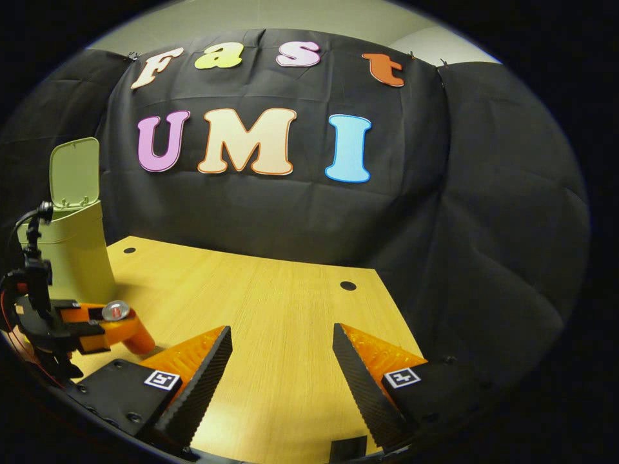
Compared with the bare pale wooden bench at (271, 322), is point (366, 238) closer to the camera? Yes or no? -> No.
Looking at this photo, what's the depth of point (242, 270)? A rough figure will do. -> Approx. 60 centimeters.
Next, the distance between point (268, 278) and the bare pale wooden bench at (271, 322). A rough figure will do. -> Approx. 20 centimeters.
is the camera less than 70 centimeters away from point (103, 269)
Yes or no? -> Yes.
